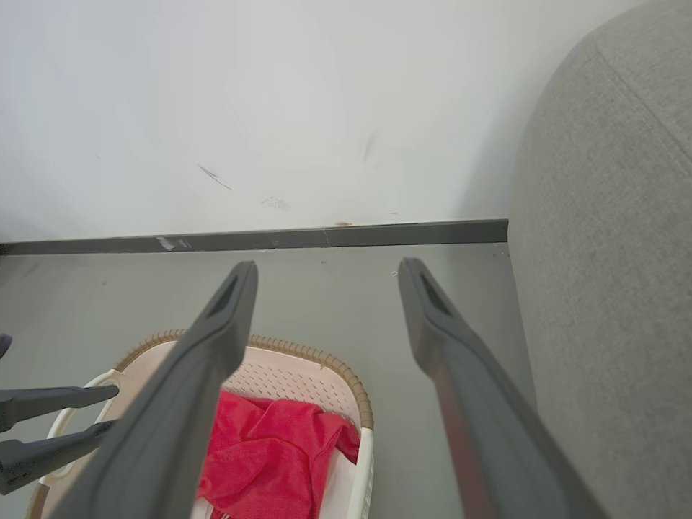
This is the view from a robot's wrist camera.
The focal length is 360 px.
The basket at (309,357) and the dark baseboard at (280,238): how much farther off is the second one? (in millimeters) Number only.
302
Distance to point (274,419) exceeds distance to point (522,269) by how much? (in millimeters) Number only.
79
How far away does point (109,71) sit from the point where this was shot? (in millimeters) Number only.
435
